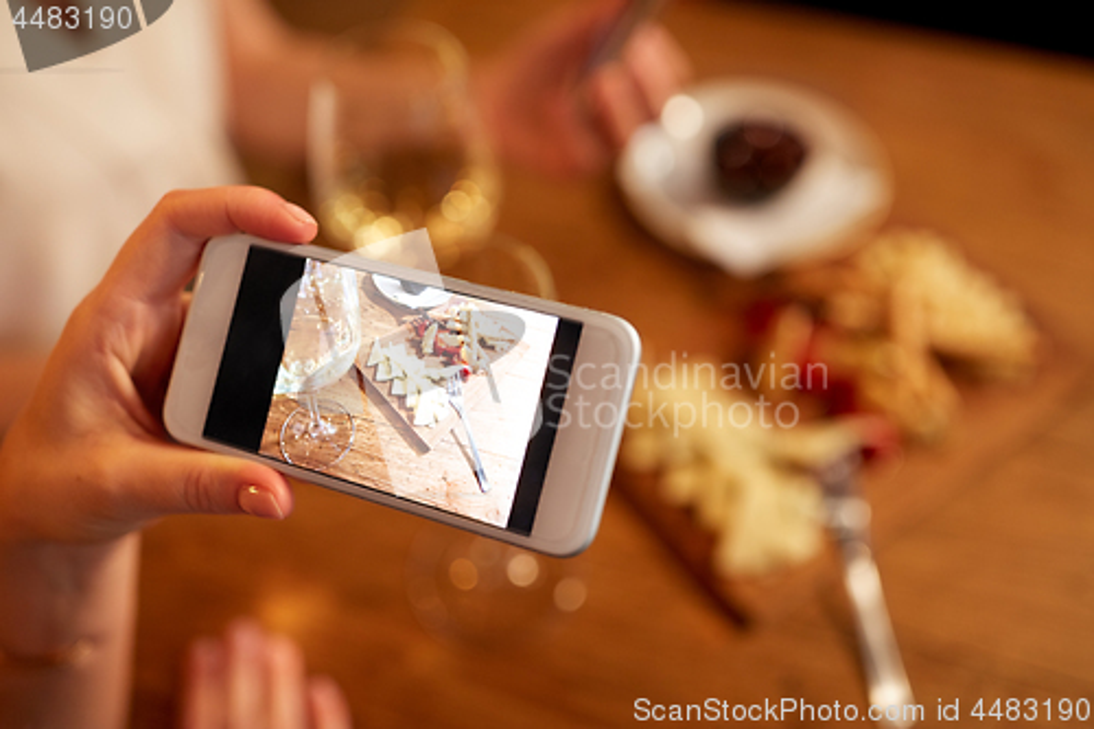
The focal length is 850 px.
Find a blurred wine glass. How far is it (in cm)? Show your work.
Pixel: (401, 143)
Endpoints: (370, 27), (443, 268)
Span in pixels = sqrt((443 - 370)**2 + (268 - 27)**2) = 252 px
Real span ~ 12.1 cm
Depth = focal length * real span / span in pixels = 850 * 12.1 / 252 = 40.8 cm
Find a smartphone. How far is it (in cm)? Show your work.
Pixel: (405, 388)
Endpoints: (187, 327), (615, 445)
Span in pixels = sqrt((615 - 187)**2 + (445 - 327)**2) = 444 px
Real span ~ 13.8 cm
Depth = focal length * real span / span in pixels = 850 * 13.8 / 444 = 26.4 cm
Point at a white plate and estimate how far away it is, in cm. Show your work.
Pixel: (777, 220)
Endpoints: (618, 171), (891, 187)
Span in pixels = sqrt((891 - 618)**2 + (187 - 171)**2) = 273 px
Real span ~ 15.4 cm
Depth = focal length * real span / span in pixels = 850 * 15.4 / 273 = 47.9 cm
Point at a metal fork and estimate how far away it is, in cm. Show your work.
Pixel: (865, 592)
Endpoints: (836, 460), (898, 727)
Span in pixels = sqrt((898 - 836)**2 + (727 - 460)**2) = 274 px
Real span ~ 12.1 cm
Depth = focal length * real span / span in pixels = 850 * 12.1 / 274 = 37.5 cm
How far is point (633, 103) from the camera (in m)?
0.447
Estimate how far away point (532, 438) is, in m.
0.266
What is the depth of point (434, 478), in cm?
26.4
